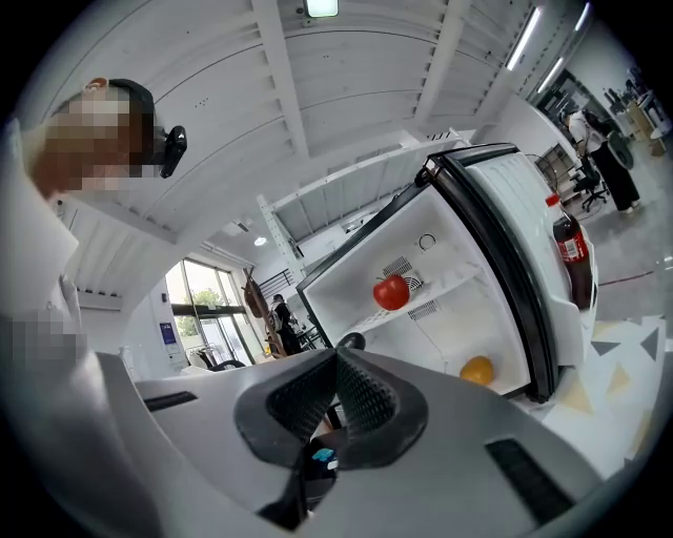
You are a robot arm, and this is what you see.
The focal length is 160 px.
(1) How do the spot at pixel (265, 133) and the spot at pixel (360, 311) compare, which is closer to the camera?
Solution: the spot at pixel (360, 311)
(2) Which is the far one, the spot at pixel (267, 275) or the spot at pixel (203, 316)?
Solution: the spot at pixel (267, 275)
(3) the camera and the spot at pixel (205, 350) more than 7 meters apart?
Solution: no
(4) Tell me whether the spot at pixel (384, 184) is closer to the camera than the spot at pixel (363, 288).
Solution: no
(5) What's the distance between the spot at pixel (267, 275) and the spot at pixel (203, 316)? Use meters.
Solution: approx. 3.13 meters
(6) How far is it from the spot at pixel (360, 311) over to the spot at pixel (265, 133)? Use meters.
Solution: approx. 1.86 meters
